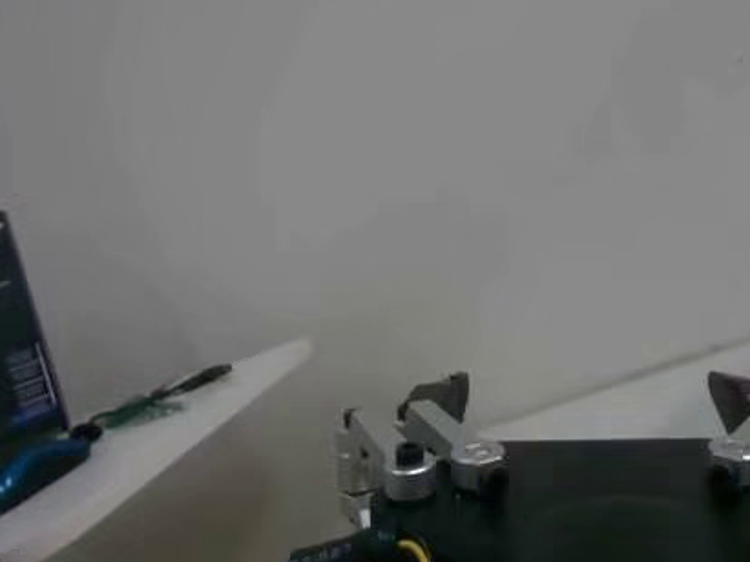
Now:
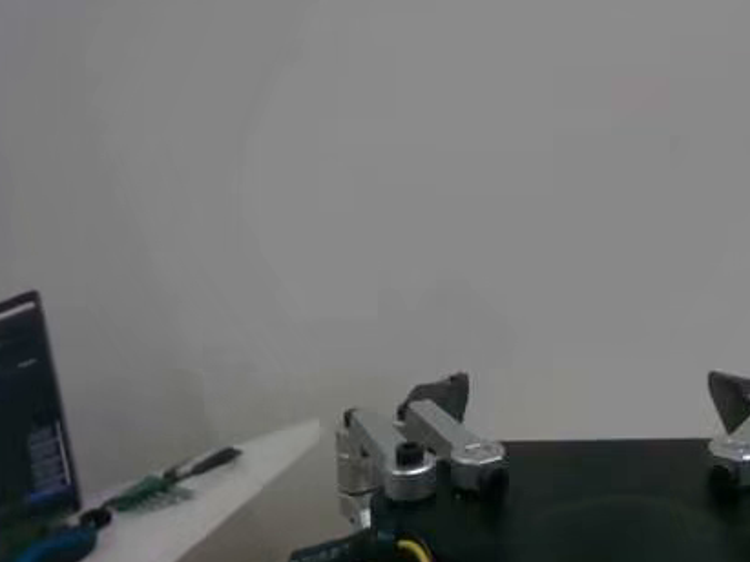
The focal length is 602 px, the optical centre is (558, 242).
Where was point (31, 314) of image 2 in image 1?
[1, 235]
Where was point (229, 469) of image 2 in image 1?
[218, 383]
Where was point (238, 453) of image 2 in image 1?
[226, 371]
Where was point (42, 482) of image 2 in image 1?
[26, 403]
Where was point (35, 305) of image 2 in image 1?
[4, 226]
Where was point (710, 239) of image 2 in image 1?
[698, 153]
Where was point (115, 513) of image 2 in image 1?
[105, 429]
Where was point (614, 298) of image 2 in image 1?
[601, 214]
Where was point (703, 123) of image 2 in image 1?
[692, 32]
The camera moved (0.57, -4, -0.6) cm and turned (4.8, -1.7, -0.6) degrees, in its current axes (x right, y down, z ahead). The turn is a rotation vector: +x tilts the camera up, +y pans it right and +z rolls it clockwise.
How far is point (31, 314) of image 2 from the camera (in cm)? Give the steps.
In image 1: (1, 235)
Lens distortion: too large to triangulate
Estimated depth ≈ 66.3 cm
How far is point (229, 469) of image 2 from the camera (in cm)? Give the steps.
In image 1: (218, 383)
Lens distortion: small
With the camera's turn undone = (218, 383) rotated by (-4.8, 1.7, 0.6) degrees = (232, 431)
Parallax in y = 431 - 469 = -38 px
Pixels from centre = 431 - 242 = 189 px
Depth = (focal length * move down - pixels from centre * move ahead) / parallax = (602 * (-4) - 189 * (-0.6)) / (-38) = (-2408 - (-113.4)) / (-38) = -2294.6 / (-38) = 60.4 cm
